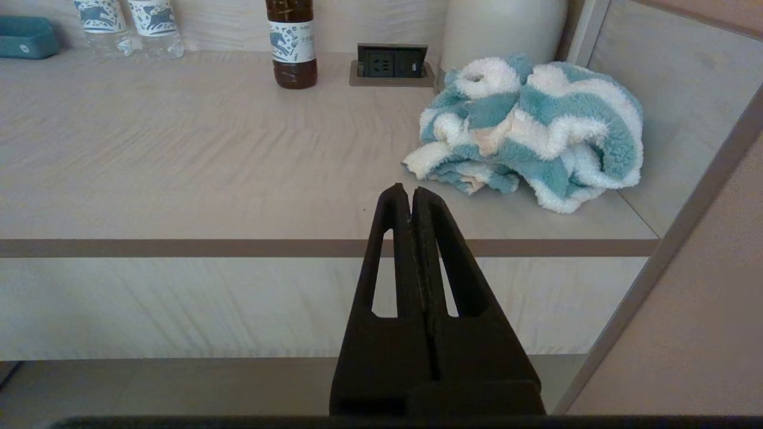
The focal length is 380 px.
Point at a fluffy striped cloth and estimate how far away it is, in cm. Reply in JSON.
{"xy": [539, 123], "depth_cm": 30.0}
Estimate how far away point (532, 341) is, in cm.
38.8
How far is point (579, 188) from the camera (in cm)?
32.9
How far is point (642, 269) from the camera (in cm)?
33.5
